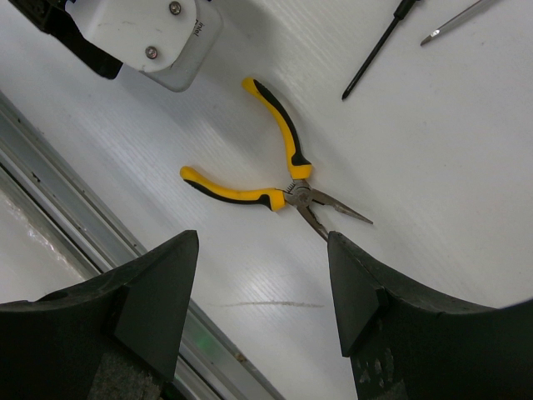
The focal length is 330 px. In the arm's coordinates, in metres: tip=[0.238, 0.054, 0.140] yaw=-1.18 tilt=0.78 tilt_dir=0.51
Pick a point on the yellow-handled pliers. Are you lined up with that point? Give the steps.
Yellow-handled pliers: pixel (301, 195)
Going straight down, the gripper lands at: (284, 207)
Offset right in the image ≈ 0.014 m
Offset up in the image ≈ 0.010 m
Image right, in the arm's axes = (cos(yaw), sin(yaw)) = (cos(-1.18), sin(-1.18)) = (0.381, -0.925)
Image up, in the arm's axes = (-sin(yaw), cos(yaw)) = (0.925, 0.381)
Move = offset right * image right + offset up * image up = 0.014 * (0.381, -0.925) + 0.010 * (0.925, 0.381) = (0.015, -0.009) m
Goal = tip + move = (0.238, 0.054) + (0.015, -0.009) = (0.253, 0.045) m
Length of the move = sqrt(0.015^2 + (-0.009)^2) = 0.017 m
Lined up (within 0.02 m)? 0.017 < 0.02, so yes
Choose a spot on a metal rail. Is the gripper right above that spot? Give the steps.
Metal rail: pixel (75, 175)
Going straight down, the gripper lands at: (284, 207)
Offset right in the image ≈ -0.195 m
Offset up in the image ≈ 0.024 m
Image right, in the arm's axes = (cos(yaw), sin(yaw)) = (cos(-1.18), sin(-1.18)) = (0.381, -0.925)
Image up, in the arm's axes = (-sin(yaw), cos(yaw)) = (0.925, 0.381)
Move = offset right * image right + offset up * image up = -0.195 * (0.381, -0.925) + 0.024 * (0.925, 0.381) = (-0.052, 0.190) m
Goal = tip + move = (0.238, 0.054) + (-0.052, 0.190) = (0.186, 0.244) m
Length of the move = sqrt((-0.052)^2 + 0.190^2) = 0.197 m
Lined up (within 0.02 m)? 0.197 >= 0.02, so no
